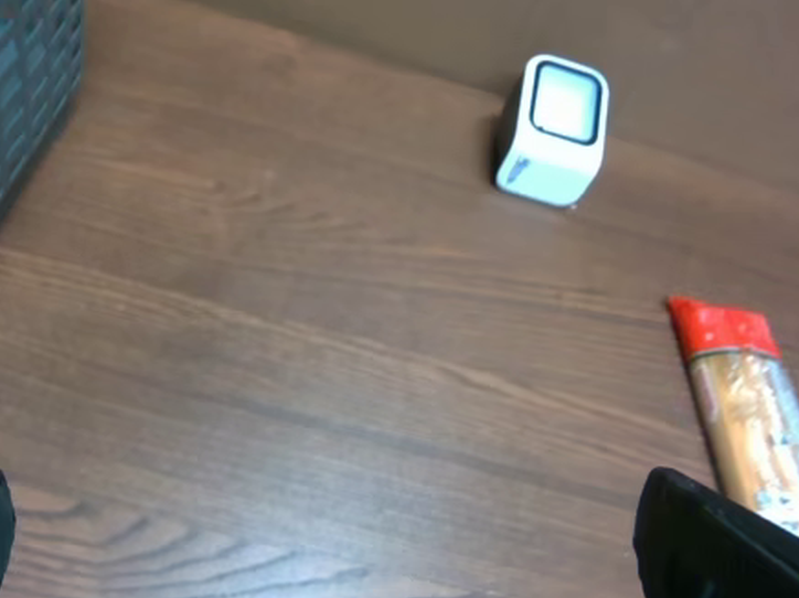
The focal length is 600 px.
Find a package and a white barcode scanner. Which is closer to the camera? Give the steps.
Package: pixel (772, 470), depth: about 44.2 cm
White barcode scanner: pixel (553, 127), depth: about 56.2 cm
Depths: 44.2 < 56.2
Answer: package
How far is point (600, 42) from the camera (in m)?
0.625
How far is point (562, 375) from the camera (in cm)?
48.7
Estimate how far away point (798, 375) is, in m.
0.547
